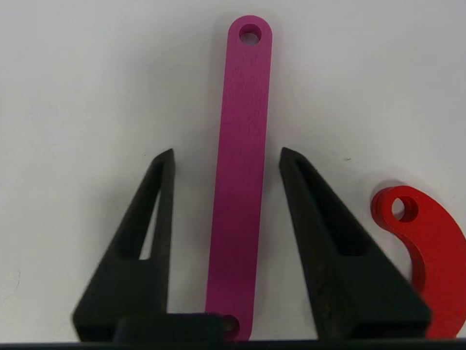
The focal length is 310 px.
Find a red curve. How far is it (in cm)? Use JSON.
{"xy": [436, 253], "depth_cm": 11.7}
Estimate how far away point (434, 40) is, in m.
0.13
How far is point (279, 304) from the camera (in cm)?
12.3
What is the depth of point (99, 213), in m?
0.13
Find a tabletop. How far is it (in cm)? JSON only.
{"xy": [19, 122], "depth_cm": 13.5}
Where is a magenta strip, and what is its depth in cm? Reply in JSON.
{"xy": [239, 166], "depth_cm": 12.2}
